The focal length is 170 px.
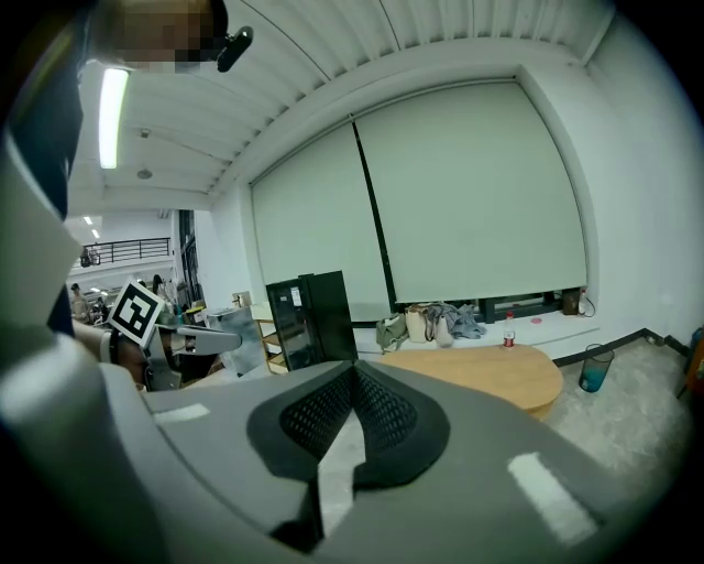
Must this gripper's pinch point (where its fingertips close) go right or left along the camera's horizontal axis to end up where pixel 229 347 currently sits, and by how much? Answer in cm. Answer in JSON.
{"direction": "left", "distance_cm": 17.8}

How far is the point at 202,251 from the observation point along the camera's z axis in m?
2.74

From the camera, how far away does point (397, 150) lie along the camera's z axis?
119.8 centimetres

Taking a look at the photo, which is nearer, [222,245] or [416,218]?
[416,218]

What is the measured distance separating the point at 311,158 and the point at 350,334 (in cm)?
181.5

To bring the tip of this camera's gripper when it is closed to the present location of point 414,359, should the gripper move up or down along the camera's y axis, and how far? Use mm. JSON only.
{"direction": "down", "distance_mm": 416}

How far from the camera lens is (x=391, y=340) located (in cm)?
122.4

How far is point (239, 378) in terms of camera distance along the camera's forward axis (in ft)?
5.14

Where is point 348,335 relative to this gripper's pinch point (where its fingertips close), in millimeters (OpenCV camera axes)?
(-39, 344, 1030)

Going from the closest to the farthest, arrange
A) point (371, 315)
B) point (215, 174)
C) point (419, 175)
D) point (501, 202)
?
point (501, 202) < point (419, 175) < point (371, 315) < point (215, 174)

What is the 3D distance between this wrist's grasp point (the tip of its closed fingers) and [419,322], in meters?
1.19

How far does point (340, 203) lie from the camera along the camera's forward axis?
1493 millimetres

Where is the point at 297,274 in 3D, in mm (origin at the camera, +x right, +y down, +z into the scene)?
(-658, -49, 1853)

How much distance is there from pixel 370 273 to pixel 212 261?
2.96 metres

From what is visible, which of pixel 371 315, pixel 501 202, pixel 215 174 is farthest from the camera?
pixel 215 174

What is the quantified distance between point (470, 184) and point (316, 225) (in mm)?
1429

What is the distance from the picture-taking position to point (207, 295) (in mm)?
2899

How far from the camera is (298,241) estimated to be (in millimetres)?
1775

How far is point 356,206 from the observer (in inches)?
56.26

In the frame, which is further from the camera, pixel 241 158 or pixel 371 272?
pixel 241 158

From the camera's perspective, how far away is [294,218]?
1.76m

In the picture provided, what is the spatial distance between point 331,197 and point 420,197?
0.83 m

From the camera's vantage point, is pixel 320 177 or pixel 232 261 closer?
pixel 320 177

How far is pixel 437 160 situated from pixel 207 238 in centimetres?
383.0

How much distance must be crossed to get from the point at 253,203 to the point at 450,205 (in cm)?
245.8

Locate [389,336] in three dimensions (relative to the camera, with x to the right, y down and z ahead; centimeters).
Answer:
(27.5, 44.8, 124.5)

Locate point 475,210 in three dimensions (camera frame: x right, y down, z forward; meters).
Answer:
(0.905, -0.510, 1.032)
